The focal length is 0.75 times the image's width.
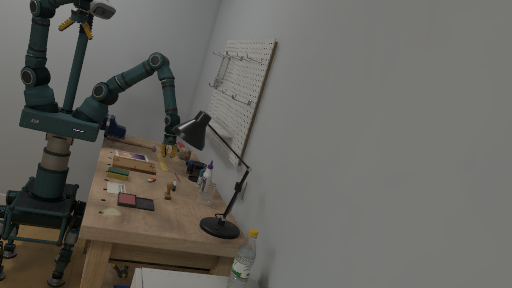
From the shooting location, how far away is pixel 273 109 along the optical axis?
1621 mm

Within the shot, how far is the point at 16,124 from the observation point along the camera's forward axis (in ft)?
9.560

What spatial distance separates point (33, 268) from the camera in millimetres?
2382

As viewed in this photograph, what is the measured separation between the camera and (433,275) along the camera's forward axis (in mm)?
723

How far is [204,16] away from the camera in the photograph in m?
3.143

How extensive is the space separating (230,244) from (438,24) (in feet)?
3.333

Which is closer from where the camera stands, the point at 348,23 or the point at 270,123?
the point at 348,23

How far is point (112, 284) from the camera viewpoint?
2.055 meters

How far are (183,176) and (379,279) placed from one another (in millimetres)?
1454

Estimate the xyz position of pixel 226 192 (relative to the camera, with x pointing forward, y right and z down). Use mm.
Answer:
(1942, -149, 245)

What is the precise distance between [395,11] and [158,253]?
1131mm

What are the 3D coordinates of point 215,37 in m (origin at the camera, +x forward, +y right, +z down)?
(3.052, -0.321, -0.845)

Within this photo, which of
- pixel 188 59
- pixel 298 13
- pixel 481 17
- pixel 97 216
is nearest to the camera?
pixel 481 17

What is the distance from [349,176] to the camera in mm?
1031

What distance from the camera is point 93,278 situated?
4.446ft

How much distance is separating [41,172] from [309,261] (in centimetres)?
173.5

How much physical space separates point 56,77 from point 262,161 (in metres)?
2.107

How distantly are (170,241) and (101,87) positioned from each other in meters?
1.162

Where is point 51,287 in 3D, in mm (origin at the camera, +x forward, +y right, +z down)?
(2262, -1202, 844)

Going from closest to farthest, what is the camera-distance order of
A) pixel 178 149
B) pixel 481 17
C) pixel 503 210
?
pixel 503 210, pixel 481 17, pixel 178 149

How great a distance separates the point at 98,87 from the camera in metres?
2.153

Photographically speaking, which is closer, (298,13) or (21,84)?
(298,13)

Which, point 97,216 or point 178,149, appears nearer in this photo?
point 97,216
